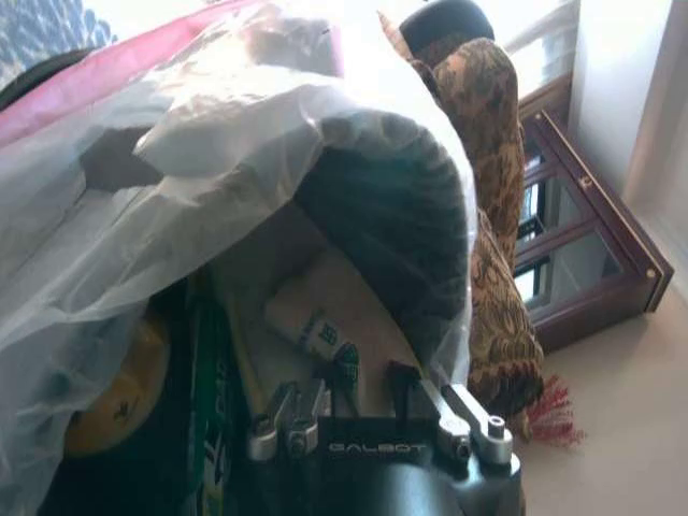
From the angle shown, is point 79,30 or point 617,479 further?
point 617,479

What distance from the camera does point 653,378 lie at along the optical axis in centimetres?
232.4

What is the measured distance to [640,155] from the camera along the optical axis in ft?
8.030

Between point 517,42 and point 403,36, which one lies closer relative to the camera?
point 403,36

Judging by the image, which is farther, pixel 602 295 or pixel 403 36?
pixel 602 295

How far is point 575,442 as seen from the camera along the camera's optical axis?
235.3 cm

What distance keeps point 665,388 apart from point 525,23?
236.3 cm

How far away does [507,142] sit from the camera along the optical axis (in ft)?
3.703

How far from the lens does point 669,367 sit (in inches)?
90.32

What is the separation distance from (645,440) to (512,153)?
6.635ft

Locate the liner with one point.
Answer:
(162, 161)

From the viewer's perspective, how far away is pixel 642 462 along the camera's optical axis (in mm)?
2163

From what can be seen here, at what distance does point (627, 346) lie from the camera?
2.475m

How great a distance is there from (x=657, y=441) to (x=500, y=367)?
249.8cm

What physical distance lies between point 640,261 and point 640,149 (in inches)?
23.88

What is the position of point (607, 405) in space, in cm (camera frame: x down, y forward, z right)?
(73.0, 237.8, 178.4)

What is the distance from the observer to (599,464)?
225.6cm

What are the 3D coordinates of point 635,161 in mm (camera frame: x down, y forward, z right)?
(-545, 2460, 2046)
